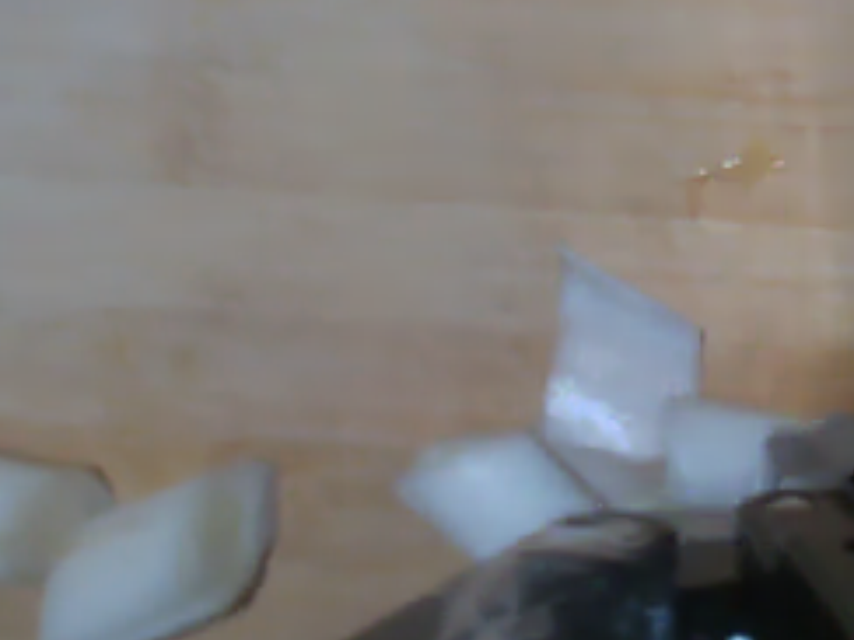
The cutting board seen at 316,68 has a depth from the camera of 259 millimetres.
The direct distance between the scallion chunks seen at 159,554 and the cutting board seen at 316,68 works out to 79 millimetres.
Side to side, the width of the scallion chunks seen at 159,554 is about 22 millimetres.
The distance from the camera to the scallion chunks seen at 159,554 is 242 millimetres.
